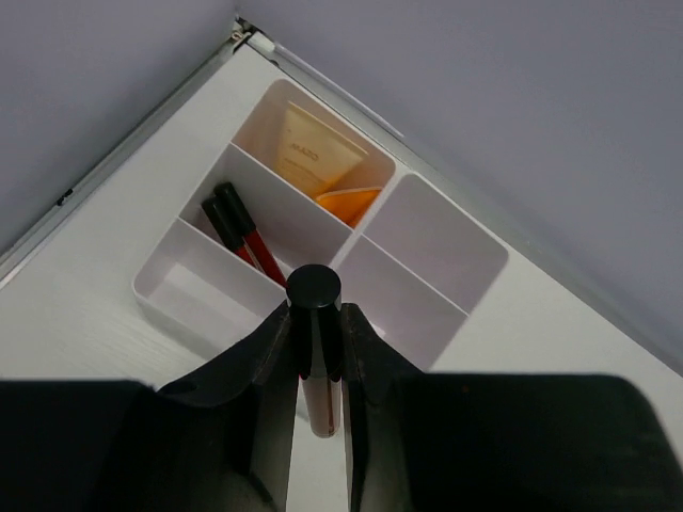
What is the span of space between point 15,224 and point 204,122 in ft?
0.552

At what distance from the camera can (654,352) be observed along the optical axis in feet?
1.661

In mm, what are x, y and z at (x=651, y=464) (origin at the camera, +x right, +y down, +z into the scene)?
(22, 14, 29)

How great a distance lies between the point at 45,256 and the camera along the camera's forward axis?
0.298 metres

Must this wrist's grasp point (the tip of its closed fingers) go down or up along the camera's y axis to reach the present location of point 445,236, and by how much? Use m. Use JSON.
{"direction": "up", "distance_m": 0.035}

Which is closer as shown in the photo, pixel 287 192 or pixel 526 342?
pixel 287 192

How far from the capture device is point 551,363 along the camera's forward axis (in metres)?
0.438

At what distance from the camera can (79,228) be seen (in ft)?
1.022

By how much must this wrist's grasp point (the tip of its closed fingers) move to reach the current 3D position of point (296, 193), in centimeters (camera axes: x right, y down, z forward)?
(-2.0, -5.9, 10.8)

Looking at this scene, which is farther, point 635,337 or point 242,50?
point 635,337

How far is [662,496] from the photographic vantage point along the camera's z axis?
0.028 meters

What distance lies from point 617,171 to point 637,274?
150mm

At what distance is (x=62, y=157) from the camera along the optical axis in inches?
12.35

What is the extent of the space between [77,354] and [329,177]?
21.3 centimetres

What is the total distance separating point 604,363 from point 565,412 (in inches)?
20.81

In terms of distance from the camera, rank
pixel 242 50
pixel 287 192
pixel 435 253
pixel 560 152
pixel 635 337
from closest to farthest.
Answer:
pixel 287 192 < pixel 435 253 < pixel 560 152 < pixel 242 50 < pixel 635 337

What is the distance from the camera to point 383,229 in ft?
0.917

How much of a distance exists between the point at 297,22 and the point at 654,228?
399 millimetres

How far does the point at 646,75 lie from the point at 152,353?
0.411 metres

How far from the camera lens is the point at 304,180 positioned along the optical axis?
27.3 centimetres

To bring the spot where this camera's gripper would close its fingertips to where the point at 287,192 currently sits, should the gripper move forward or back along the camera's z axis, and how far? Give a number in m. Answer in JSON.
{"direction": "forward", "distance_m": 0.112}

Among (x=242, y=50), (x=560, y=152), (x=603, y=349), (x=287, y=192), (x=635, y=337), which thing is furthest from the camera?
(x=635, y=337)

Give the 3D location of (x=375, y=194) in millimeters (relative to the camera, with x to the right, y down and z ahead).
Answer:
(24, -43, 267)

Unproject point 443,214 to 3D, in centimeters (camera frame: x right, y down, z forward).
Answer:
(7.1, -3.2, 27.8)

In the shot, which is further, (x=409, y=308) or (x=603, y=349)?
(x=603, y=349)

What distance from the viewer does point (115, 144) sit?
0.363 m

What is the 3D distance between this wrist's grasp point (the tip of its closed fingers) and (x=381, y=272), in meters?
0.139
